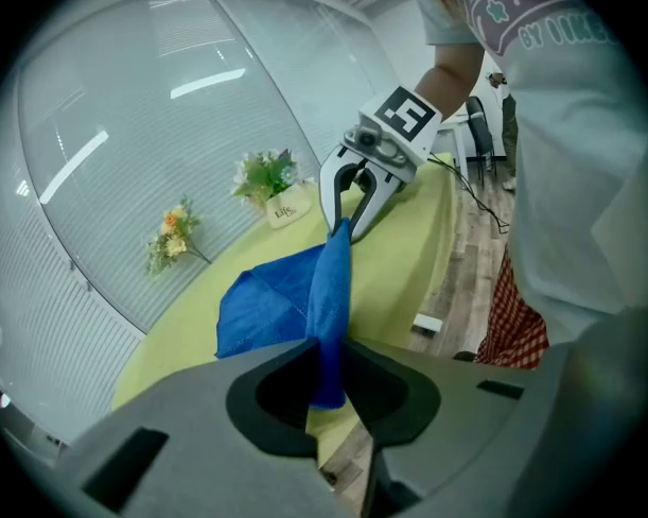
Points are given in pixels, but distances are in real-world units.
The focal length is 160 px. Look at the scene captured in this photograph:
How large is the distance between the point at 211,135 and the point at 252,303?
2.209 ft

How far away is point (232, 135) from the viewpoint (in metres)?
0.488

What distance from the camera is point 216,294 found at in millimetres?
287

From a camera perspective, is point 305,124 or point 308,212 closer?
point 308,212

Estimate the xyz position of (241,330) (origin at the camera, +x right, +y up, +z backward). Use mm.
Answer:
(-84, -73, -144)

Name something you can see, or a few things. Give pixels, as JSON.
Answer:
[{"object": "pale slatted wall", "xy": [139, 145]}]

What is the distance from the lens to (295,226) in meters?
0.360

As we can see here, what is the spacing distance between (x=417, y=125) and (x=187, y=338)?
17.93 inches

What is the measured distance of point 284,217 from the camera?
0.381 meters

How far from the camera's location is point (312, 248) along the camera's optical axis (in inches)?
8.25

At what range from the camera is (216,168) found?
0.482m

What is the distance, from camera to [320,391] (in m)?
0.092

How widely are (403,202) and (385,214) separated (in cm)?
4.2

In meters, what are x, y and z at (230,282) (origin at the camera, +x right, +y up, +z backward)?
(-0.189, -0.049, -0.296)

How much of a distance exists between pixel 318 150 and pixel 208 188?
577 mm

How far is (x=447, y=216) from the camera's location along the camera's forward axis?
194mm

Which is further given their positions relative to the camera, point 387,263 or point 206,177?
point 206,177

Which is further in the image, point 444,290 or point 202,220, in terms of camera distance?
point 444,290
